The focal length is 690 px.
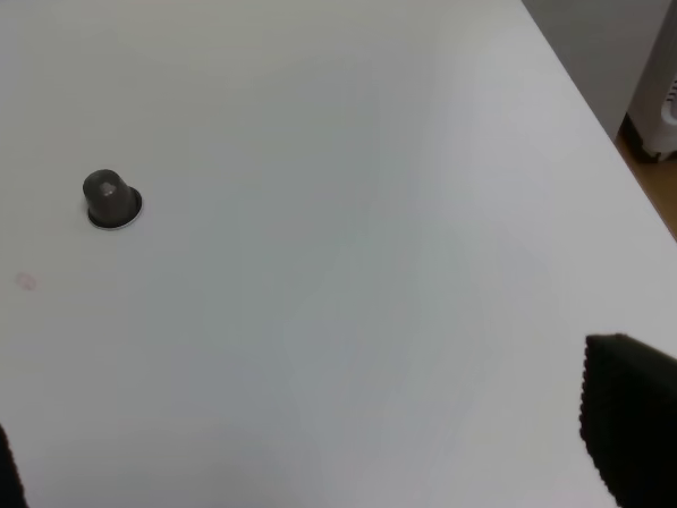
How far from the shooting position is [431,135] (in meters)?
0.480

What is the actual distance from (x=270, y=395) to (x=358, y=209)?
0.137 m

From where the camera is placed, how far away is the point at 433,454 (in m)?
0.345

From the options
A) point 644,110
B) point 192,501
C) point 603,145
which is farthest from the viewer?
point 644,110

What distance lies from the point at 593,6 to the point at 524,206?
481mm

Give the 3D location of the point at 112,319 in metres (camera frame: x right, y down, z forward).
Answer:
(-0.128, 0.037, 0.393)

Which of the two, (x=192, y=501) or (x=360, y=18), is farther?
(x=360, y=18)

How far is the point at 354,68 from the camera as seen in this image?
1.741 feet

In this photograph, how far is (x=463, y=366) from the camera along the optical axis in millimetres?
371

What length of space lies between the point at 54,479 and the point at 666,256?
14.03 inches

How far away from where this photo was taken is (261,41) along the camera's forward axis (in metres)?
0.562

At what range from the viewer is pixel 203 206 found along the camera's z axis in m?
0.448

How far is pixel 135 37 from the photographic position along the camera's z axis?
56.3cm

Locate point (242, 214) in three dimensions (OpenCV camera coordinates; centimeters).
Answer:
(-6.2, -2.5, 44.2)

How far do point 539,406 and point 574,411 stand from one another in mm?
18

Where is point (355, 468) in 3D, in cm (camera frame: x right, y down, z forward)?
(0.8, 10.6, 34.2)

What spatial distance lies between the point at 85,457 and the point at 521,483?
214mm

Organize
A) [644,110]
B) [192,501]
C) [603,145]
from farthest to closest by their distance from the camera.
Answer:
[644,110] → [603,145] → [192,501]

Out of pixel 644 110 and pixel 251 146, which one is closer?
pixel 251 146

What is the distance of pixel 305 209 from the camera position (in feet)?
1.456

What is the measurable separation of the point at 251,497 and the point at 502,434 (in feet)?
0.422

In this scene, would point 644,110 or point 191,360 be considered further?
point 644,110

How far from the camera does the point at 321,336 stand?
1.249 feet
